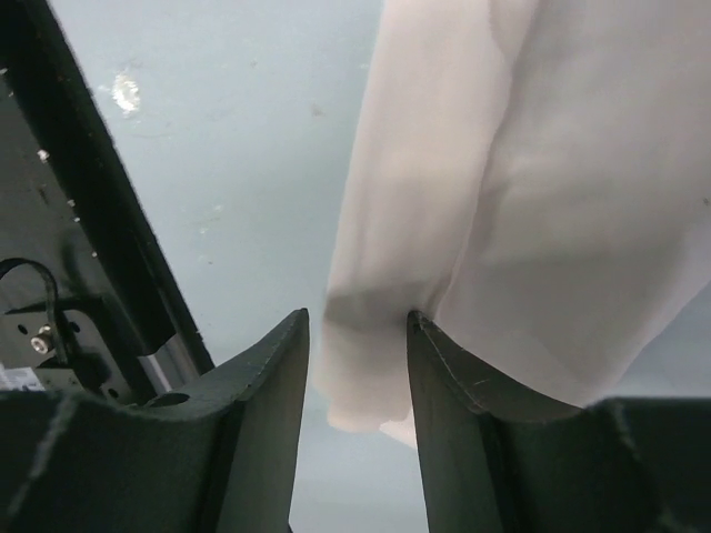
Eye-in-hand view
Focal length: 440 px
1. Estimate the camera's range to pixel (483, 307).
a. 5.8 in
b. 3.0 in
a.
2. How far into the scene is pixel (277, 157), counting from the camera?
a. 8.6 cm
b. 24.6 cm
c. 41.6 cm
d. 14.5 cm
d.
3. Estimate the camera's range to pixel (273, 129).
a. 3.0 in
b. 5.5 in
b.
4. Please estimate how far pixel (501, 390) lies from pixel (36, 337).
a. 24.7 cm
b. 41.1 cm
a.
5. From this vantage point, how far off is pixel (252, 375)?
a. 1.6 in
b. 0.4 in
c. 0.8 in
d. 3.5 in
d.
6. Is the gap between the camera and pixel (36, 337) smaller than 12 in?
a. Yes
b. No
a.
